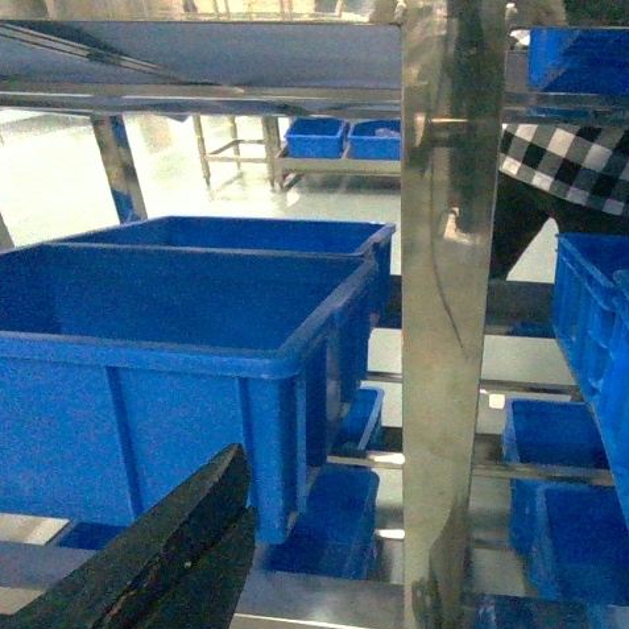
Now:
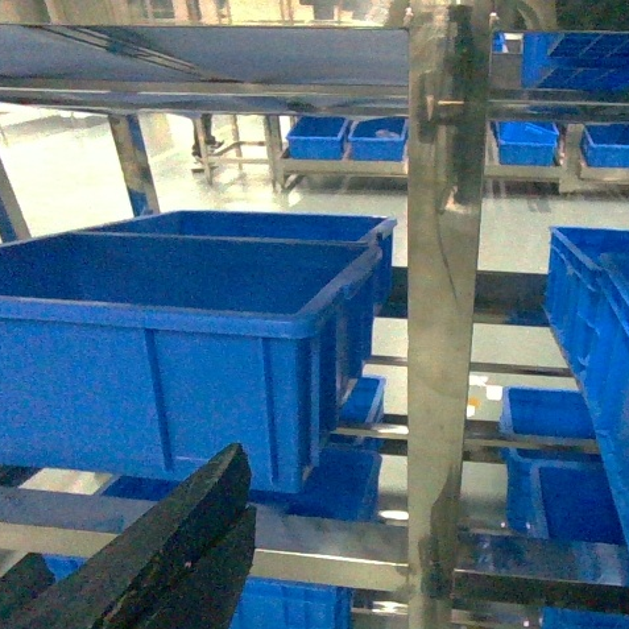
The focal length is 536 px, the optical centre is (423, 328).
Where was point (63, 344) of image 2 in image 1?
[16, 382]
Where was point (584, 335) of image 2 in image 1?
[596, 356]
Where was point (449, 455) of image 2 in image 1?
[451, 523]
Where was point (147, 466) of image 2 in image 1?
[113, 513]
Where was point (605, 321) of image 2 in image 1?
[622, 344]
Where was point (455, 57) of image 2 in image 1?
[458, 60]
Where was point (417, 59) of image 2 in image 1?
[411, 61]
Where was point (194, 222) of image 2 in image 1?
[181, 228]
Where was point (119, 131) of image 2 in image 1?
[103, 132]
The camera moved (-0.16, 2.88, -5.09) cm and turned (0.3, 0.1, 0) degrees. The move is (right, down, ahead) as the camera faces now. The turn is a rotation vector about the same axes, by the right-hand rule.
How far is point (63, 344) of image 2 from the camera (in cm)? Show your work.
Same point in image 1: (16, 382)
Lens distortion: small
Without the rotation = (16, 382) rotated by (-0.3, -0.1, 0) degrees = (14, 385)
Disparity in x = 14 - 63 = -49 px
Pixels from centre = 14 - 423 = -409 px
Depth = (focal length * move right - pixels from centre * move ahead) / disparity = (536 * (-0.16) - (-409) * (-5.09)) / (-49) = (-85.76 - 2081.81) / (-49) = -2167.57 / (-49) = 44.2 cm
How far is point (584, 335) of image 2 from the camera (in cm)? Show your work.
Same point in image 1: (596, 356)
Lens distortion: small
Without the rotation = (596, 356) rotated by (-0.3, -0.1, 0) degrees = (595, 359)
Disparity in y = 359 - 335 = 24 px
Pixels from centre = 359 - 328 = 31 px
Depth = (focal length * move down - pixels from centre * move ahead) / disparity = (536 * 2.88 - 31 * (-5.09)) / 24 = (1543.68 - (-157.79)) / 24 = 1701.47 / 24 = 70.9 cm
